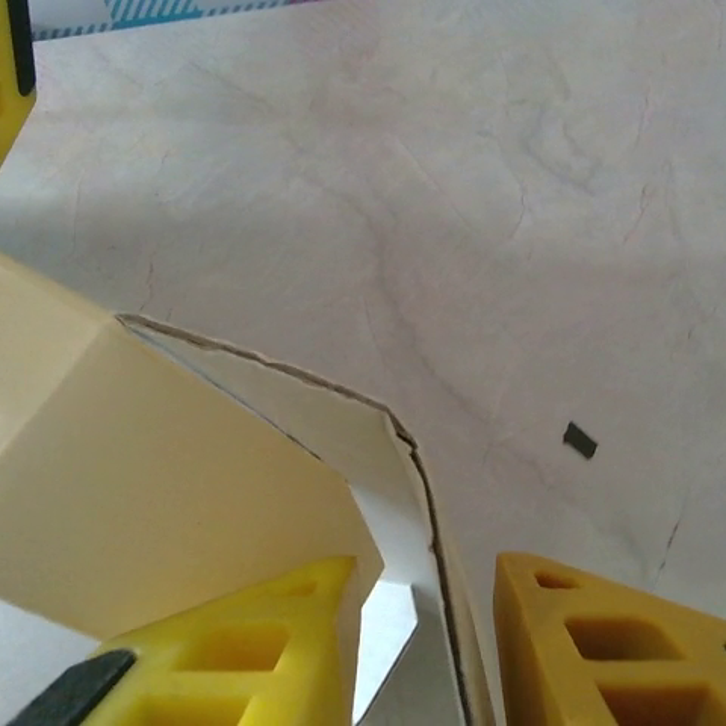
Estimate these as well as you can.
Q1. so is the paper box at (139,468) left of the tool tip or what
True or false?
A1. True

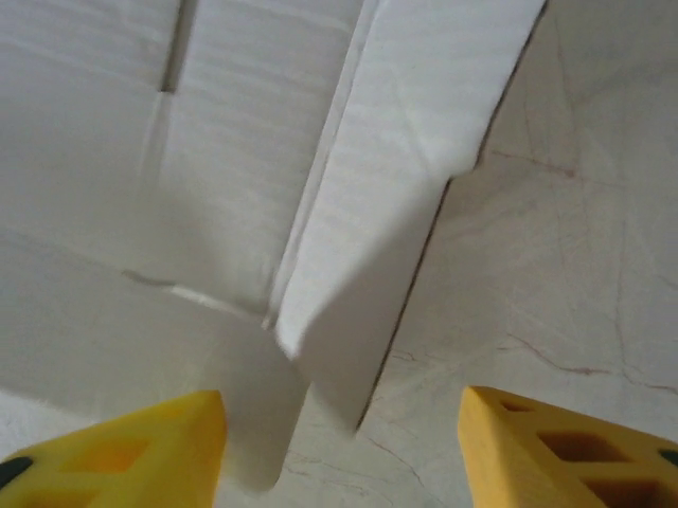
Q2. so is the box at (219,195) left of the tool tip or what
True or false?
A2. True

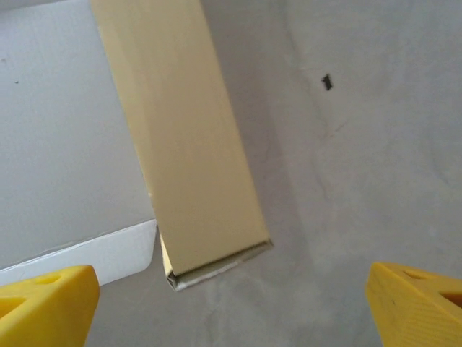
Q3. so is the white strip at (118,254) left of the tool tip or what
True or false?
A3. True

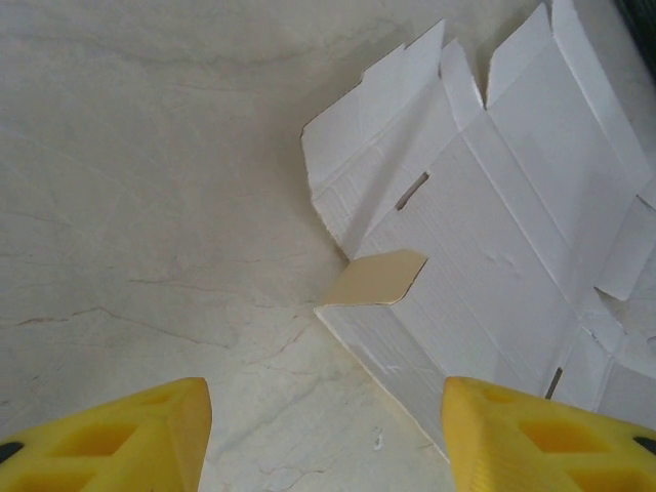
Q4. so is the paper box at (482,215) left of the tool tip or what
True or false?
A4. False

